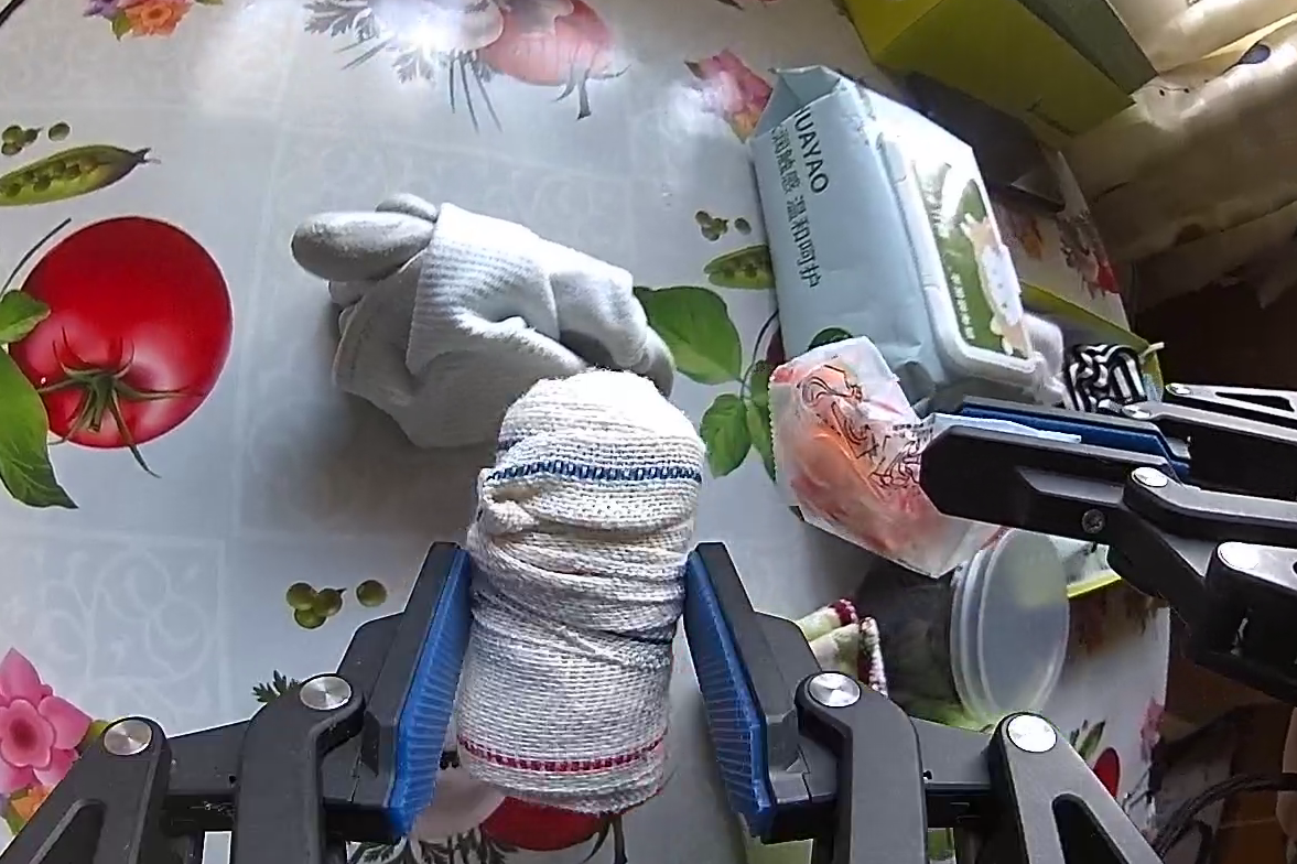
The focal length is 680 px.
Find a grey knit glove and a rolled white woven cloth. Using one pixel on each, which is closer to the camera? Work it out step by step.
Grey knit glove: pixel (464, 311), depth ≈ 14.6 cm
Rolled white woven cloth: pixel (586, 532), depth ≈ 10.9 cm
Depths: 10.9 < 14.6
Answer: rolled white woven cloth
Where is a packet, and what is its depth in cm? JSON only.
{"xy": [840, 445], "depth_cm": 13.8}
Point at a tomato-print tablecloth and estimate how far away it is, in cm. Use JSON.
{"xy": [133, 553], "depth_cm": 14.4}
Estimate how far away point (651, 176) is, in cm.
24.2
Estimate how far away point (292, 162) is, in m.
0.188
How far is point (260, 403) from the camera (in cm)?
16.8
